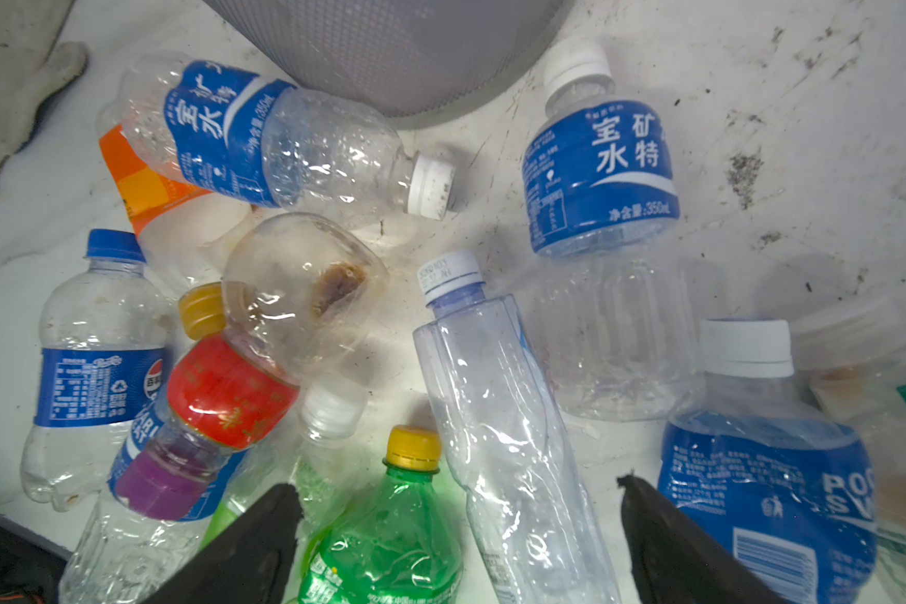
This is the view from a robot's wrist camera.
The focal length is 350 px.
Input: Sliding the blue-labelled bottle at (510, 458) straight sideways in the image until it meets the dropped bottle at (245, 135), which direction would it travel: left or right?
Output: left
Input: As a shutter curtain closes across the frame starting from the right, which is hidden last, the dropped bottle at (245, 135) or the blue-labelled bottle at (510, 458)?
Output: the dropped bottle
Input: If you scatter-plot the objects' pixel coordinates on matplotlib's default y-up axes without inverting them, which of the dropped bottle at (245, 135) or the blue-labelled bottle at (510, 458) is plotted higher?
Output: the blue-labelled bottle
